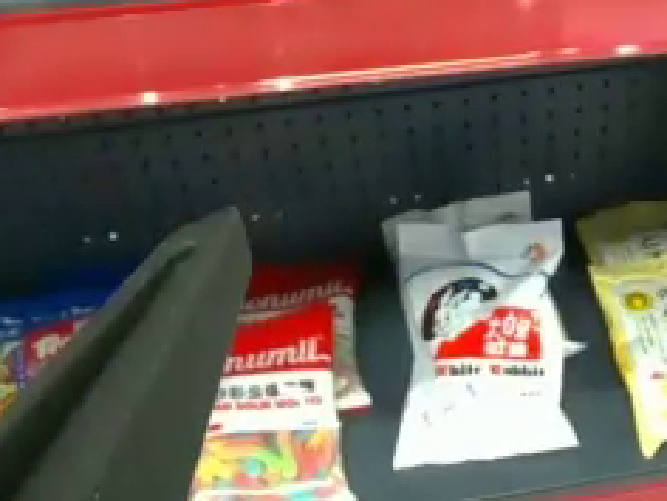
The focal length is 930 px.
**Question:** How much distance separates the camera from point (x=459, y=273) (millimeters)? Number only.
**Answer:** 782

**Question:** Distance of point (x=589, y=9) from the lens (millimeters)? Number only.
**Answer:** 389

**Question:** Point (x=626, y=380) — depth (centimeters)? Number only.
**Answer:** 74.3

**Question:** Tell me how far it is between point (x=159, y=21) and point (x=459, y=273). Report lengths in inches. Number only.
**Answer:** 17.3

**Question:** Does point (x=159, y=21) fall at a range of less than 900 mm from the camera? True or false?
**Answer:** True

